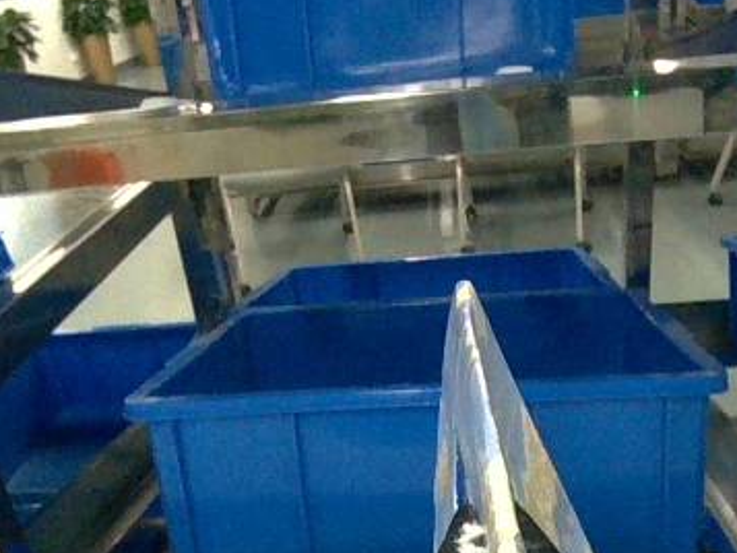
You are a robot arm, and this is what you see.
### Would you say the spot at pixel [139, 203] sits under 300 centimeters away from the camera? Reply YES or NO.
YES

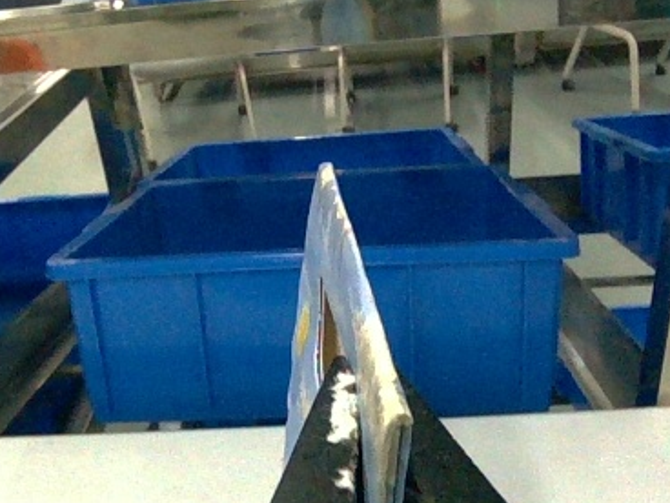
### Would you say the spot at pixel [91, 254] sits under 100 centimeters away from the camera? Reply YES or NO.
YES

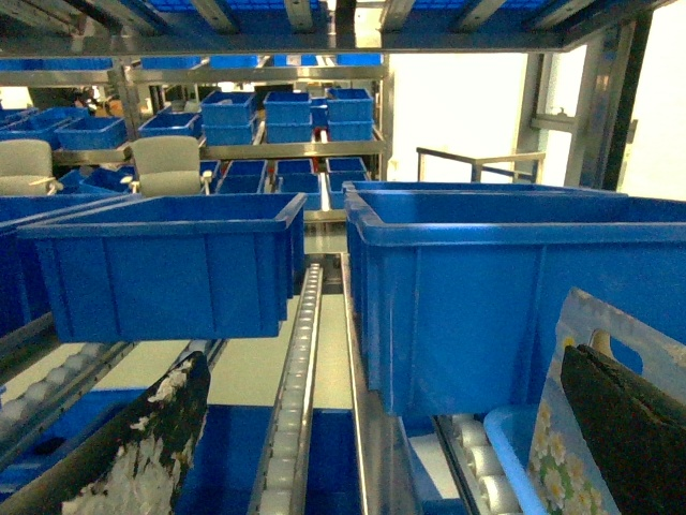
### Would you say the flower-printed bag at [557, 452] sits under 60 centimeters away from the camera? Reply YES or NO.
YES

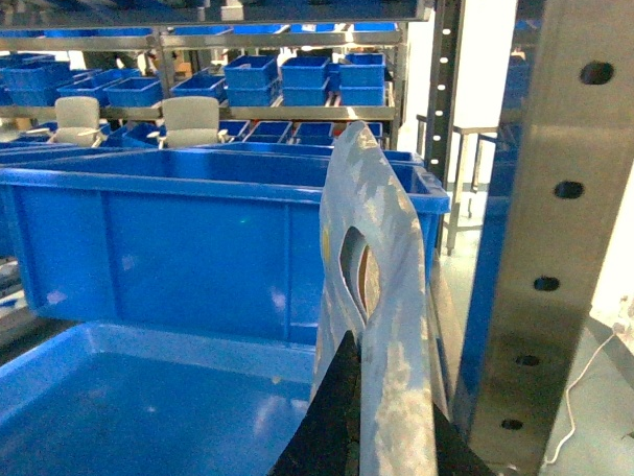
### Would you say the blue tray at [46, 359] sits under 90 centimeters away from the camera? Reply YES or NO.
YES

